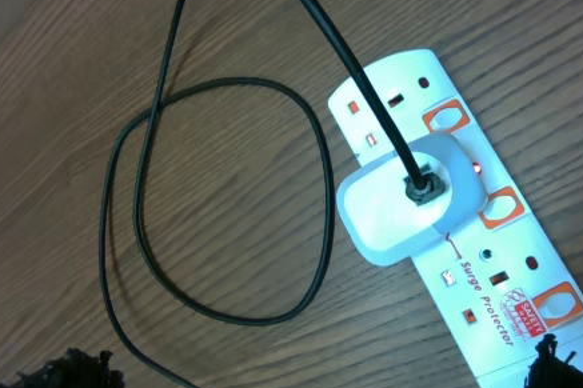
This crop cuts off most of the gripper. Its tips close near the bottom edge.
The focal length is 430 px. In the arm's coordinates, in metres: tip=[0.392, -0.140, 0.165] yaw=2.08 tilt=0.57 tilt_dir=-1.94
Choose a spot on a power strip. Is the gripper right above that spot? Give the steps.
Power strip: pixel (499, 282)
Where the gripper would land: (425, 283)
Error right in the image ≈ 0.037 m
Error up in the image ≈ 0.003 m
Image right, in the arm's axes = (cos(yaw), sin(yaw)) = (cos(2.08), sin(2.08)) = (-0.487, 0.873)
Image up, in the arm's axes = (-sin(yaw), cos(yaw)) = (-0.873, -0.487)
Move = error right · image right + error up · image up = 0.037 · (-0.487, 0.873) + 0.003 · (-0.873, -0.487) = (-0.021, 0.031) m
New position = tip + move = (0.392, -0.140) + (-0.021, 0.031) = (0.371, -0.109) m
Length of the move = √((-0.021)² + 0.031²) = 0.037 m
Lined up (within 0.02 m)? 0.037 ≥ 0.02, so no
